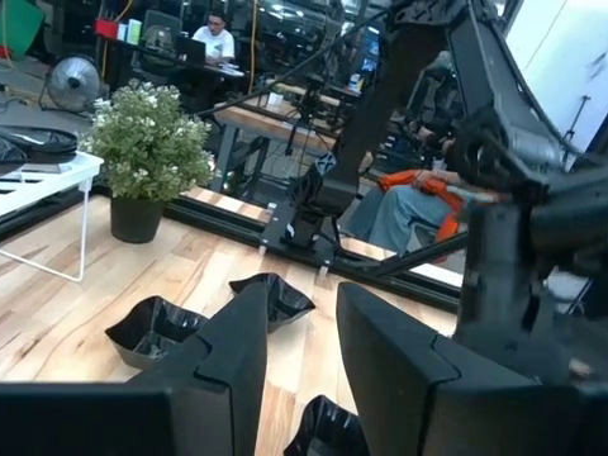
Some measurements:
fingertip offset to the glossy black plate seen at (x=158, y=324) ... Left: 13 centimeters; down: 19 centimeters; forward: 28 centimeters.
